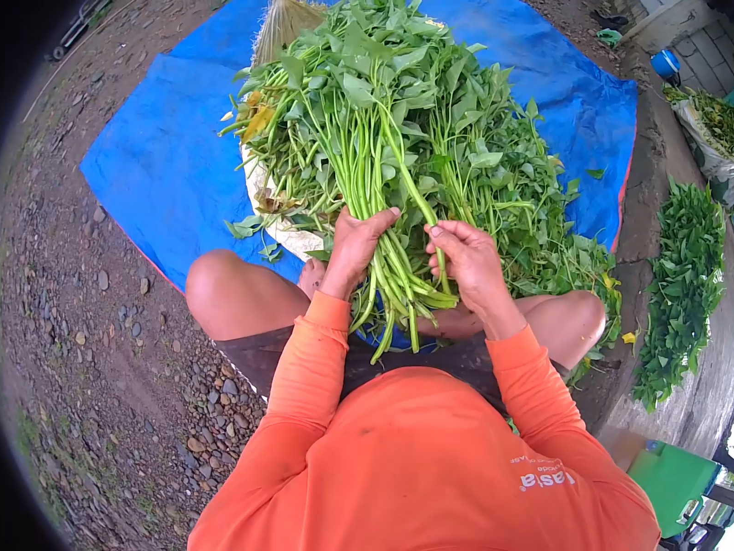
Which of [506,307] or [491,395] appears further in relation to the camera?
[491,395]

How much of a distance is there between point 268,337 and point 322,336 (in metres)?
0.079

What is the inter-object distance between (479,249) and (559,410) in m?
0.258

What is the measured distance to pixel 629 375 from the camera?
535 mm

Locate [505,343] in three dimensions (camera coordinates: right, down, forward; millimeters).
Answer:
(185, 93, 342)

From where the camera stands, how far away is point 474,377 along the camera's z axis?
1.524ft

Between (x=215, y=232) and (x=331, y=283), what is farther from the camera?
(x=215, y=232)

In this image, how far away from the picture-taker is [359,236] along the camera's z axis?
1.337ft

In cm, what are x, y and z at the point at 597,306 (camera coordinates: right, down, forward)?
(43.5, 5.8, 40.4)

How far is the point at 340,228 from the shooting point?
1.421 feet

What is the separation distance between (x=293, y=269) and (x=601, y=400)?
3.401 feet

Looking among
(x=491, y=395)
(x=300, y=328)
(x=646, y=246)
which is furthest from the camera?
(x=646, y=246)

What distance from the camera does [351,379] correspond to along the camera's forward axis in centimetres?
43.3

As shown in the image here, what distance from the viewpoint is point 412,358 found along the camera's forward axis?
0.506m

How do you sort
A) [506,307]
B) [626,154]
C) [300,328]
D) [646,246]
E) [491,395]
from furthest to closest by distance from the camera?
[626,154] > [646,246] > [491,395] > [300,328] > [506,307]

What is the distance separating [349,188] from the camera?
17.09 inches

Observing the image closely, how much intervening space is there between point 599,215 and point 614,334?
51.5cm

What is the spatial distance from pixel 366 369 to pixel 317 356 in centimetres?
11.2

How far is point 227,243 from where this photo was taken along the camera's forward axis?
30.65 inches

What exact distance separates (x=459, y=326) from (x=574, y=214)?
652 mm

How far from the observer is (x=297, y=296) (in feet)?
1.529

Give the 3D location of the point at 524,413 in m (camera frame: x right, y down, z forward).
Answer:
(0.219, 0.200, 0.323)

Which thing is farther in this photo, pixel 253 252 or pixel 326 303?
pixel 253 252
